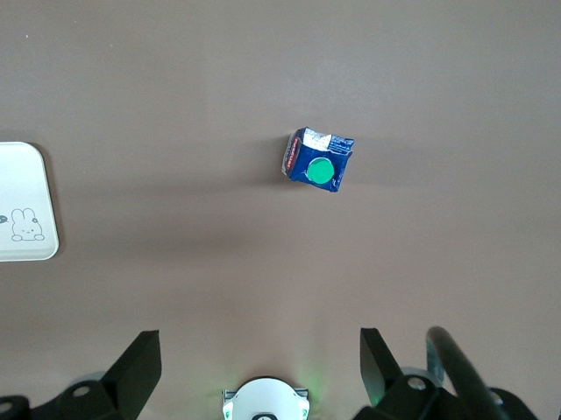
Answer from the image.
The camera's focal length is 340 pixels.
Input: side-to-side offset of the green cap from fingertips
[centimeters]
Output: right 6.1
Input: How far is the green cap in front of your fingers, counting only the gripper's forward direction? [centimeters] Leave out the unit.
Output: 27.2
